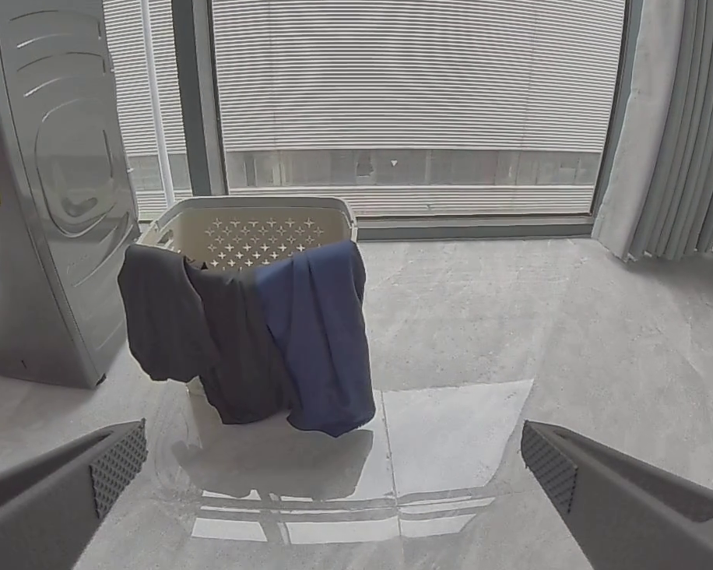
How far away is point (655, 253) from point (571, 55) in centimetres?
75.8

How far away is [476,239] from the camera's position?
144.4 centimetres

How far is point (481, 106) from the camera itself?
125.7 centimetres

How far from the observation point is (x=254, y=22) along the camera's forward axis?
1038 millimetres

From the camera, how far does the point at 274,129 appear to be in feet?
4.073

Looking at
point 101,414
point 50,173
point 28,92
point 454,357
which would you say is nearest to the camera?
point 28,92

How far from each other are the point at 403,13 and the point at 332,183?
0.612 metres

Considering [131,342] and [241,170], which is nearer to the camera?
[131,342]

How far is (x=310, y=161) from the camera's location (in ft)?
4.327

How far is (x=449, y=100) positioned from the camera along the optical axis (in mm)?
1236

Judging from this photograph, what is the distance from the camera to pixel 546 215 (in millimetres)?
1511

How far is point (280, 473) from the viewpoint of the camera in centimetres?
68.4

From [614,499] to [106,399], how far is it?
941 millimetres

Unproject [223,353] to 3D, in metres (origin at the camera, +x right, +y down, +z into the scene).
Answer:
(-0.213, 0.114, 0.635)

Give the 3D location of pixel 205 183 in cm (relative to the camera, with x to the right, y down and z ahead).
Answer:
(-47.2, -31.1, 117.6)

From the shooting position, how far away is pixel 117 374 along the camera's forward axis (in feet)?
2.748

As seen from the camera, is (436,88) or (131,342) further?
(436,88)

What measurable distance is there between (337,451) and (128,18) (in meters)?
1.313

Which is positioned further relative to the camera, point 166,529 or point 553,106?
point 553,106

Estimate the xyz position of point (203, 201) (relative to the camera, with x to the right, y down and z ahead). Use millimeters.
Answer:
(-325, -174, 808)

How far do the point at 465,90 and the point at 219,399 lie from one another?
116.5 centimetres

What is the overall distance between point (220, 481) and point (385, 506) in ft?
0.928

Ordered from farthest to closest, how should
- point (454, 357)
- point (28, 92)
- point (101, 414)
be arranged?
point (454, 357) → point (101, 414) → point (28, 92)
